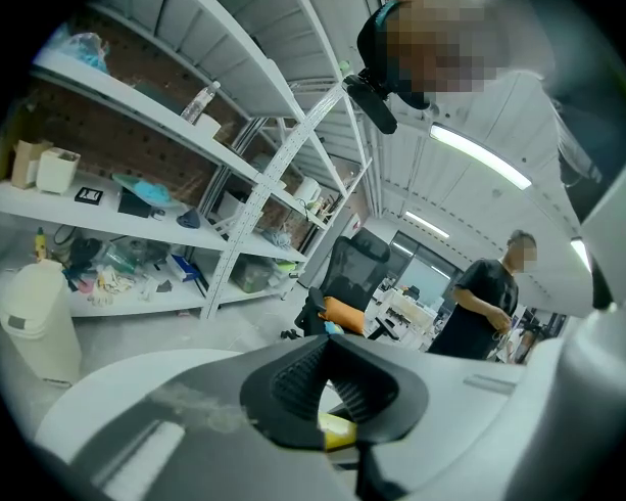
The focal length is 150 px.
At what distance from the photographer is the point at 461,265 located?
3509mm

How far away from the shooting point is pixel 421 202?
2775 millimetres

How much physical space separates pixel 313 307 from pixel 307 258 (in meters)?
1.001

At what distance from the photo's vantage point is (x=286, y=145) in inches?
29.08

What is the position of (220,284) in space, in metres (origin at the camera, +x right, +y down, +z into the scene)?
(-0.587, 0.212, 0.883)

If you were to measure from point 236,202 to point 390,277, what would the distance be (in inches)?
183.11

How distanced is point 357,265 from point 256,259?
83.5 centimetres

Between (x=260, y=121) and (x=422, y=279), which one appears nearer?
(x=260, y=121)

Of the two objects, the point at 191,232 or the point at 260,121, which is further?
the point at 260,121

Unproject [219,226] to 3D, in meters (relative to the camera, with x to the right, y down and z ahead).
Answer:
(-0.612, -0.158, 0.920)

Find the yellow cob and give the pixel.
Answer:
(337, 431)

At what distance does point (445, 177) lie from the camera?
183.2 cm

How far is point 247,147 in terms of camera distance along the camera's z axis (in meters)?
1.094

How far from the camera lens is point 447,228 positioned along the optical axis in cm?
292.3

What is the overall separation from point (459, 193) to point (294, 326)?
10.374 ft

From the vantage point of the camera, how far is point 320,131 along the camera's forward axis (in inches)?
53.79

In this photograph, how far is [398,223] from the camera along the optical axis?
445.0 centimetres

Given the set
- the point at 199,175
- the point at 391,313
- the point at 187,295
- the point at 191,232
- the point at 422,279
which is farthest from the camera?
the point at 422,279
